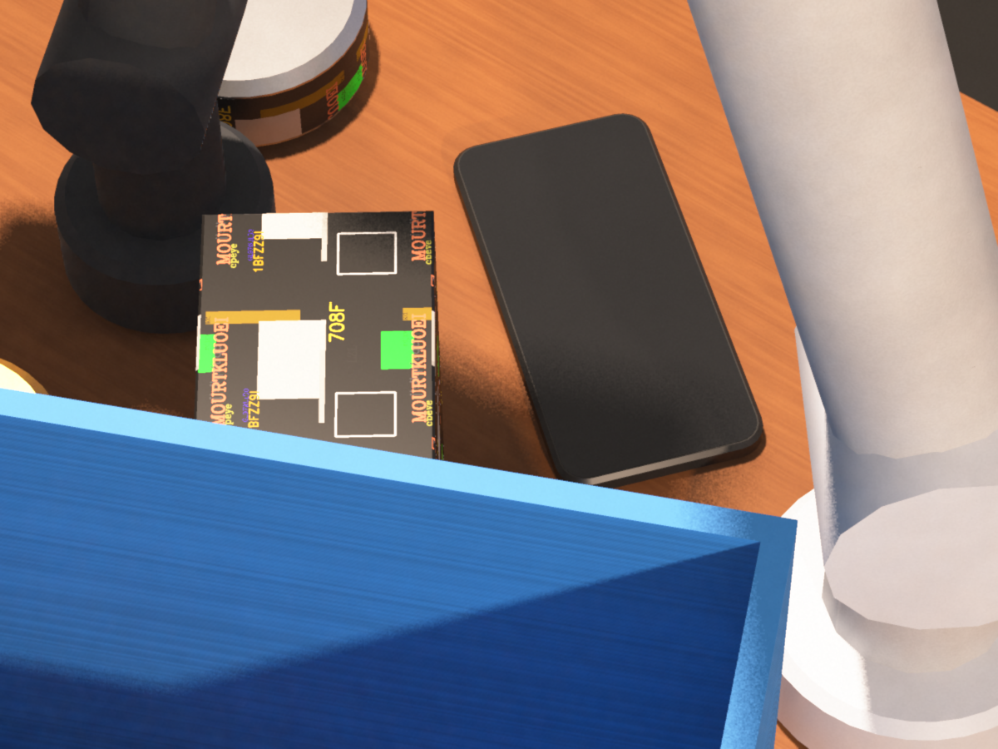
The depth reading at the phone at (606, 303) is one thousand one hundred ninety-four millimetres.
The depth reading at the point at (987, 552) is one thousand four millimetres.
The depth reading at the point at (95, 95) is one thousand one hundred six millimetres.
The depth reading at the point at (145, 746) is one thousand forty-five millimetres.
